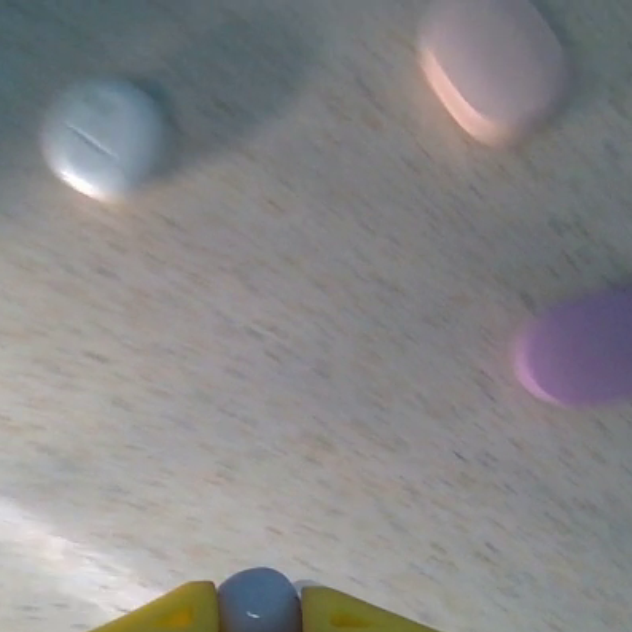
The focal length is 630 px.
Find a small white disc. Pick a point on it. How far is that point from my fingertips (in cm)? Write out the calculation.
Where the fingertips would meet: pixel (263, 620), depth: about 9.3 cm
Small white disc: pixel (104, 131), depth: about 25.3 cm
Forward = object depth - fingertip depth = 25.3 - 9.3 = 16.0 cm
Right of the fingertips: about -6.2 cm
Down from the fingertips: about -13.9 cm
Straight-line distance = sqrt(forward^2 + right^2 + down^2) = sqrt(16.0^2 + (-6.2)^2 + (-13.9)^2) = 22.1 cm
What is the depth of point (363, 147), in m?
0.259
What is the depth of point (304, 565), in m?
0.257
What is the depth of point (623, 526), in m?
0.241
